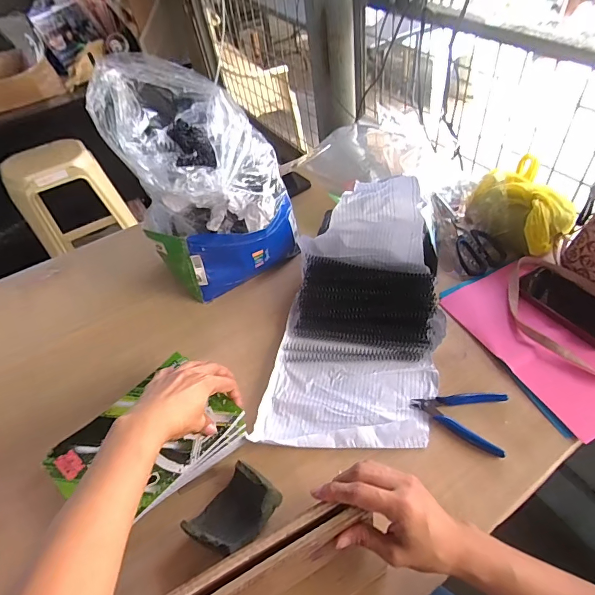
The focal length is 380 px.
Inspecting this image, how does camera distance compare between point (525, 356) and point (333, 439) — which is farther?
point (525, 356)

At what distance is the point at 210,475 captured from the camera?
50.8cm

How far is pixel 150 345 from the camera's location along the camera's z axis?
68.8 centimetres

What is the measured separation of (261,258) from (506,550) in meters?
0.54

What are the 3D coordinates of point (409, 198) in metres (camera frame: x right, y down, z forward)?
(0.177, -0.153, 0.589)

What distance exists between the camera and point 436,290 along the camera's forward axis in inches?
26.56

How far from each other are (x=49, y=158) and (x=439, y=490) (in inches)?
86.78

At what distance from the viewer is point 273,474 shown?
0.49m

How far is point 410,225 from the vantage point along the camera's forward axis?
23.79 inches

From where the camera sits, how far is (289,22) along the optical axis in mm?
2309

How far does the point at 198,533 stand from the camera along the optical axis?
1.418 ft

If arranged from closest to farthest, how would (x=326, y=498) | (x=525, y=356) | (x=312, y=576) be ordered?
(x=326, y=498)
(x=312, y=576)
(x=525, y=356)

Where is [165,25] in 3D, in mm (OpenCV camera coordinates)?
(-605, -1271, 1922)

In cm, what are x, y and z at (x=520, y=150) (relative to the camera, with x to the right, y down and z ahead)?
(44.9, -29.3, 73.9)

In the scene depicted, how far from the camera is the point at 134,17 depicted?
1973mm

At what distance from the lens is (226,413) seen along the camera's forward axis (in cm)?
51.0

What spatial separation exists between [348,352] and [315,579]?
0.30 m

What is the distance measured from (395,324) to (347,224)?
0.18 meters

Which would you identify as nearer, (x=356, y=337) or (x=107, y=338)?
(x=356, y=337)

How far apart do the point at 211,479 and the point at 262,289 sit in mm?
345

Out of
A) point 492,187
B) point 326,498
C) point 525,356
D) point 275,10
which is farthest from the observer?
point 275,10

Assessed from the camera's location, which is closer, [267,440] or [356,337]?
[267,440]

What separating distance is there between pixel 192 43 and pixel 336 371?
191.6 cm
